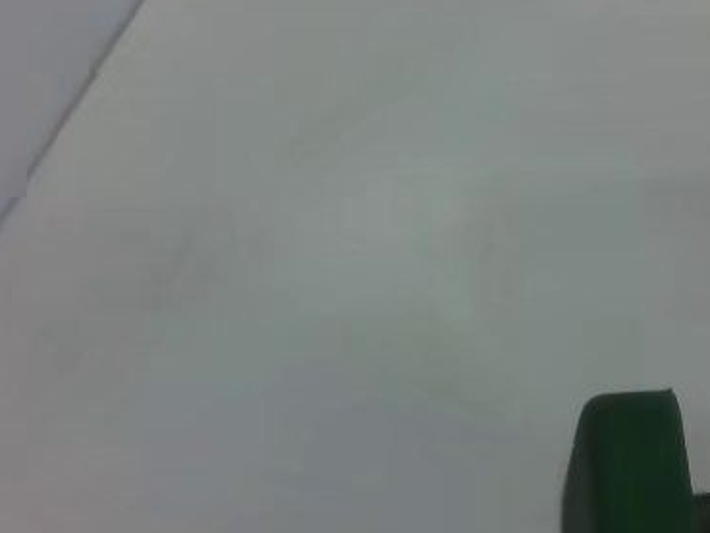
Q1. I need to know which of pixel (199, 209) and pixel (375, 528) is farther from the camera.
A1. pixel (199, 209)

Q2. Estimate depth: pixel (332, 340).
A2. approximately 348 millimeters

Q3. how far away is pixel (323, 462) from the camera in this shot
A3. approximately 331 millimeters

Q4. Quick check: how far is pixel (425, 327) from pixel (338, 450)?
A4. approximately 44 millimeters

